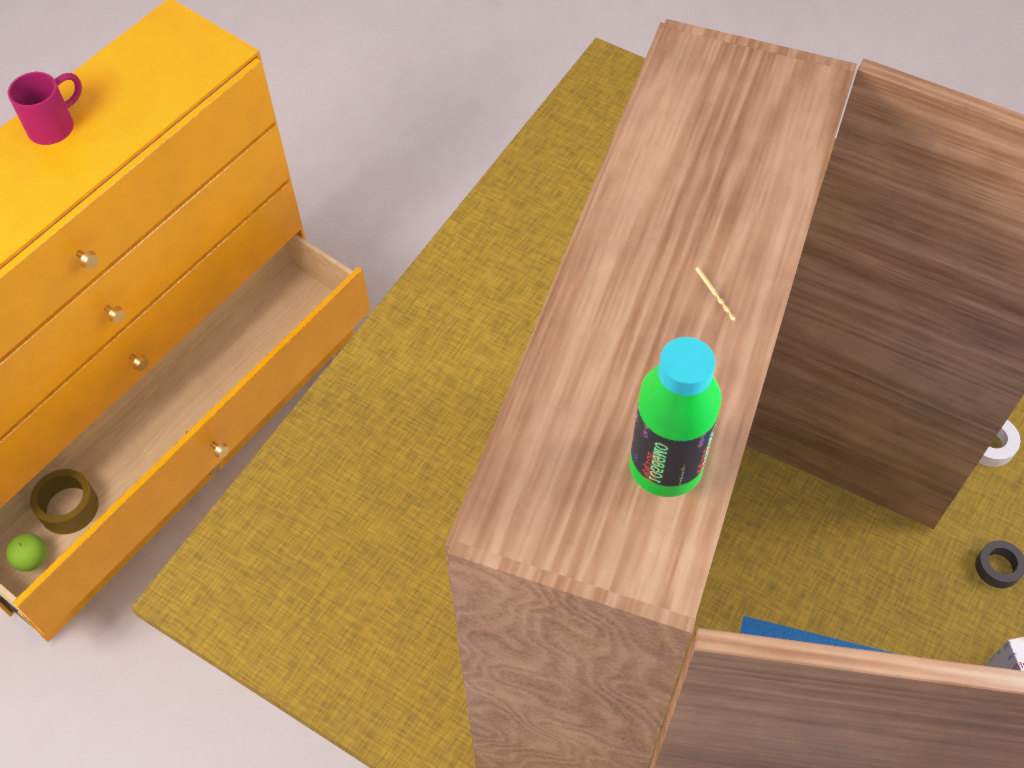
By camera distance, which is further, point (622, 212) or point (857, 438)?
point (857, 438)

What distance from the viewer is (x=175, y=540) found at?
7.420ft

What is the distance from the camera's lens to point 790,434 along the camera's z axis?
141.3cm

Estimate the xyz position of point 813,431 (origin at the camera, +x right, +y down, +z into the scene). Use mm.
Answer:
(336, 53, 1385)

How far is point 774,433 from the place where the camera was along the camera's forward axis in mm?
1428

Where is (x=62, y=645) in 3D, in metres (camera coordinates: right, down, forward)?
(-0.782, 0.455, 2.161)

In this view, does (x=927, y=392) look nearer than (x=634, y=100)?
No

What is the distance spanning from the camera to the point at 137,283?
195.9cm

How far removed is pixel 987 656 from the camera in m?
1.346

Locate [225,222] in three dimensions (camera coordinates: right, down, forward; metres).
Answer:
(-0.476, -0.268, 2.064)

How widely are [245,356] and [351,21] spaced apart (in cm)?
105.5

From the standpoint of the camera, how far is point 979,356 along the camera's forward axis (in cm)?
115.1

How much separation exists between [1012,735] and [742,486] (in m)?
0.693

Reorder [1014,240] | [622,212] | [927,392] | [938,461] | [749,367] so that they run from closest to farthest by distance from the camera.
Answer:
[749,367] → [622,212] → [1014,240] → [927,392] → [938,461]

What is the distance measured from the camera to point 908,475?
1360 mm

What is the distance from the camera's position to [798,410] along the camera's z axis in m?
1.367

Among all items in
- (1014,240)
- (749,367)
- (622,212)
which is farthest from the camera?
(1014,240)

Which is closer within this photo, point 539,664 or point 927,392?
point 539,664

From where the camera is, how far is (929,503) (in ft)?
4.538

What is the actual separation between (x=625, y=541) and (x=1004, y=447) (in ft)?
2.838

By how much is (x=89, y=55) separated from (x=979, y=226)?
241.4cm

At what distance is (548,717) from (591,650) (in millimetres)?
184

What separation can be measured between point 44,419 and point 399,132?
113.4 cm
